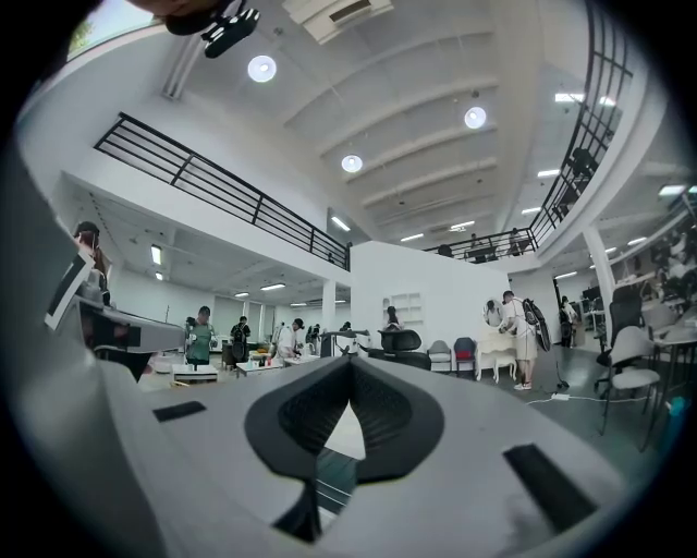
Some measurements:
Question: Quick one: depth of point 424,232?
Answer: 8.03 m

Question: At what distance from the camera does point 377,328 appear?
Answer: 4.05 m

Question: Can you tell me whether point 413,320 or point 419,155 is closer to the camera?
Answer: point 413,320

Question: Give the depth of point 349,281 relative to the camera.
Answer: 4.97 m

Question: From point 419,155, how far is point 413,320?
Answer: 5.26 m

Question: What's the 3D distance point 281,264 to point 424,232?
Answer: 7.49 m

